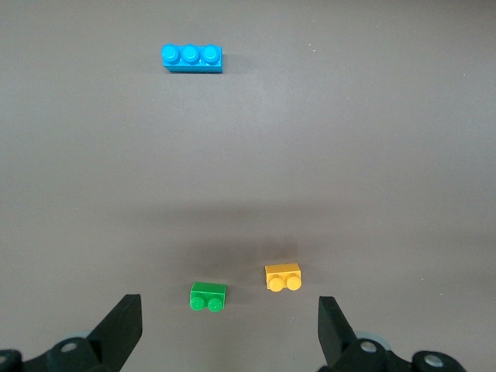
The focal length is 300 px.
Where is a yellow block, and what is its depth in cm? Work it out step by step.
Pixel: (283, 276)
Edges: (266, 278), (301, 276)
Size in the image = √((301 - 266)² + (278 - 276)²) = 35 px
Real size ≈ 6.3 cm
Distance from the camera = focal length × real size / size in the image = 300 × 6.3 / 35 = 54.0 cm
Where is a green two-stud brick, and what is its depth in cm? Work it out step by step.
Pixel: (208, 296)
Edges: (190, 295), (225, 298)
Size in the image = √((225 - 190)² + (298 - 295)²) = 35 px
Real size ≈ 6.3 cm
Distance from the camera = focal length × real size / size in the image = 300 × 6.3 / 35 = 54.0 cm
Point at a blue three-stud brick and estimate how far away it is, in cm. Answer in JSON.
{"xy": [191, 58], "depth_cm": 47.2}
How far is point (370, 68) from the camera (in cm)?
52.6
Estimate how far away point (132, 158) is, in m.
0.540
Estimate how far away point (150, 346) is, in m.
0.599
